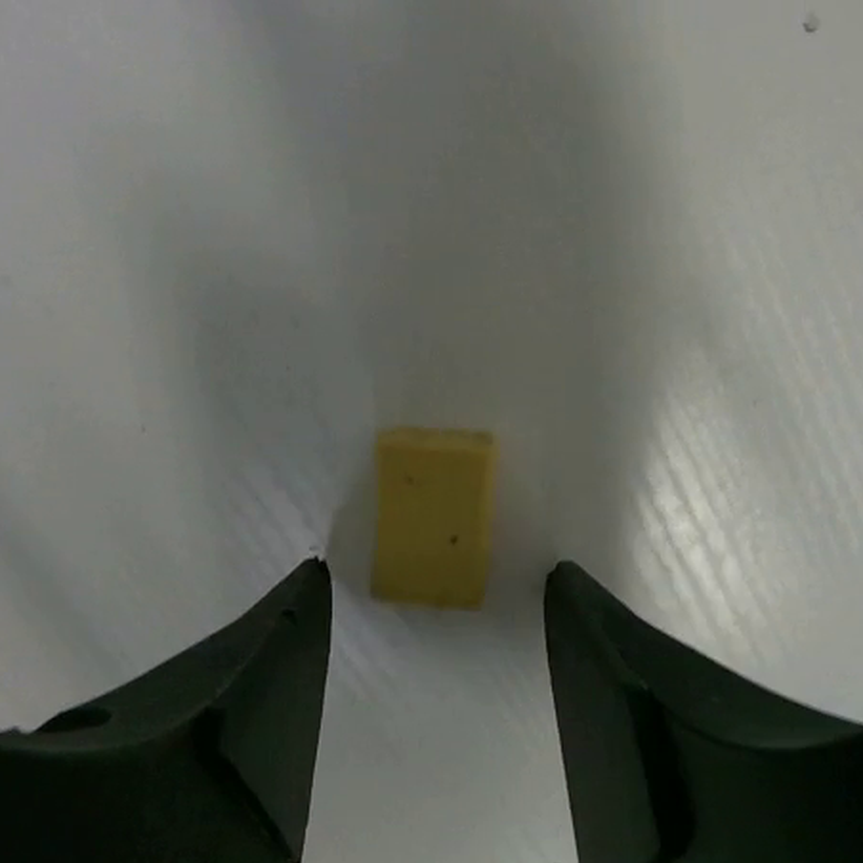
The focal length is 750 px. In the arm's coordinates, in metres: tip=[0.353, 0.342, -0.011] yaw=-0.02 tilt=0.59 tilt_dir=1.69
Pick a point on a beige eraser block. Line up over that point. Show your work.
Beige eraser block: pixel (434, 516)
Spot straight below the gripper: (438, 576)
Offset right in the picture ~ 0.000 m
Offset up in the picture ~ 0.015 m
Picture right, in the arm's axes = (cos(yaw), sin(yaw)) = (cos(-0.02), sin(-0.02)) = (1.000, -0.020)
Picture up, in the arm's axes = (-sin(yaw), cos(yaw)) = (0.020, 1.000)
Move = offset right * picture right + offset up * picture up = 0.000 * (1.000, -0.020) + 0.015 * (0.020, 1.000) = (0.000, 0.015) m
Goal = tip + move = (0.353, 0.342) + (0.000, 0.015) = (0.353, 0.357) m
Distance to move = sqrt(0.000**2 + 0.015**2) = 0.015 m
Already lined up (within 0.02 m)? 0.015 < 0.02, so yes
